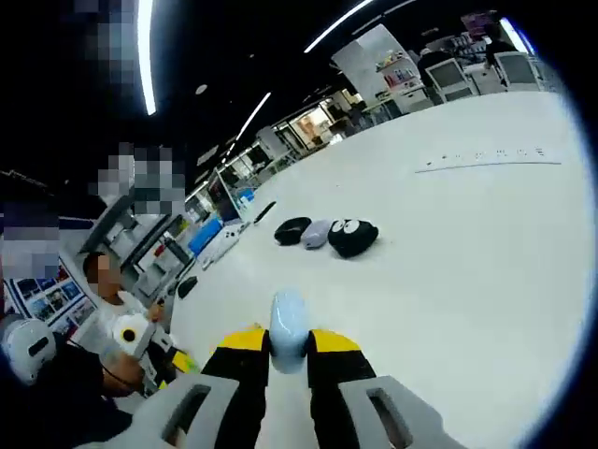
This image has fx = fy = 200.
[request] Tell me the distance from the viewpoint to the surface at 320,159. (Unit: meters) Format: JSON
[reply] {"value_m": 0.90}
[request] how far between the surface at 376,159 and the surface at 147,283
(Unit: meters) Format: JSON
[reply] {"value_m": 2.39}
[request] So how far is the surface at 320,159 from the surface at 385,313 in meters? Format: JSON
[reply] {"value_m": 0.87}
